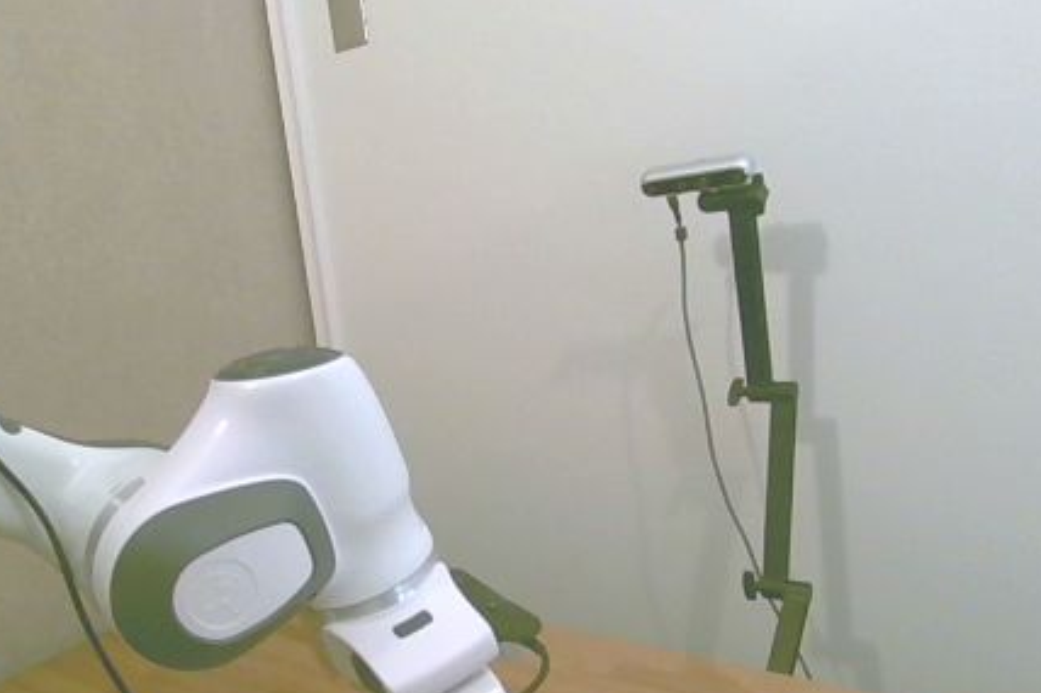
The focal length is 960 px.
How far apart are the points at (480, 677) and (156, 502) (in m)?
0.184
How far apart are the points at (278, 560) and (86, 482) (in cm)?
14.0
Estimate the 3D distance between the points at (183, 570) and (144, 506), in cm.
3.8
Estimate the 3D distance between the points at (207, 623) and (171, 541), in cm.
4.3
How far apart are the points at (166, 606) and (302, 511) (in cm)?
7.7
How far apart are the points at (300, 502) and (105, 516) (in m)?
0.098
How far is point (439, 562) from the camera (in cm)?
52.7
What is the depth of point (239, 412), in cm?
46.5
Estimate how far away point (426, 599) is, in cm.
50.8
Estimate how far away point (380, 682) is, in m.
0.479
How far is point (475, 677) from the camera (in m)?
0.489
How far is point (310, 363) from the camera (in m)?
0.471
